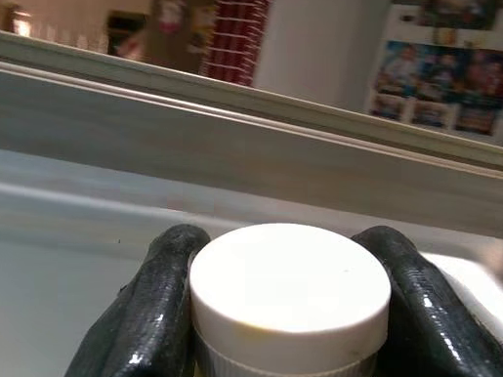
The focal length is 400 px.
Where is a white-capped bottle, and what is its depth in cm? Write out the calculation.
Position in the image: (289, 298)
Endpoints: (196, 342), (382, 342)
Apparent span = 382 - 196 = 186 px
Physical span ≈ 3.1 cm
Distance = focal length × physical span / apparent span = 400 × 3.1 / 186 = 6.7 cm
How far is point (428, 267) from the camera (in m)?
0.073
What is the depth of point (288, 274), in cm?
7.1
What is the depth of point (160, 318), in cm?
6.3
